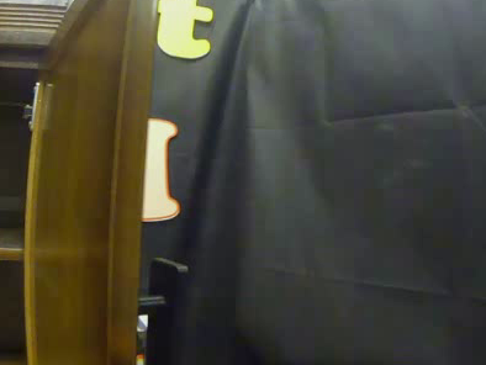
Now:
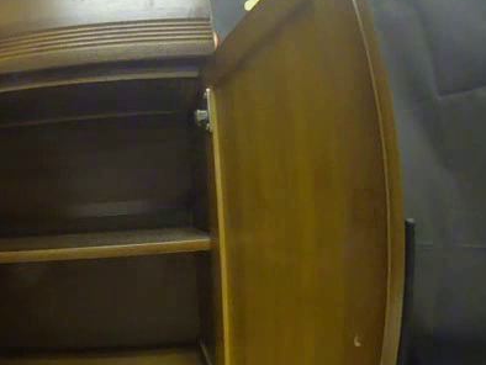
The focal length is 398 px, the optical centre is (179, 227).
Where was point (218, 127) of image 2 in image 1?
[38, 123]
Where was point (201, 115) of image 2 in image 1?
[28, 110]
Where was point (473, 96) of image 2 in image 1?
[363, 124]
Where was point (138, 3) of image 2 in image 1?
out of view
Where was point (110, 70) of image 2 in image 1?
out of view
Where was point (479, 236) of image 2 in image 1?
[346, 265]
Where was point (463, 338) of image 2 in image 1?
out of view
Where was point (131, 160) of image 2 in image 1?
out of view
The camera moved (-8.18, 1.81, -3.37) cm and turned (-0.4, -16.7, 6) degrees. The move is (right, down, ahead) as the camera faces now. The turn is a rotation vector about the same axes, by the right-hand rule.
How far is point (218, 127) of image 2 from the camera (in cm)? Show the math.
Same point in image 1: (38, 123)
Lens distortion: too large to triangulate
Depth: about 44.1 cm
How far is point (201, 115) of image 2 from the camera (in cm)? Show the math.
Same point in image 1: (28, 110)
Lens distortion: too large to triangulate
Depth: about 45.7 cm
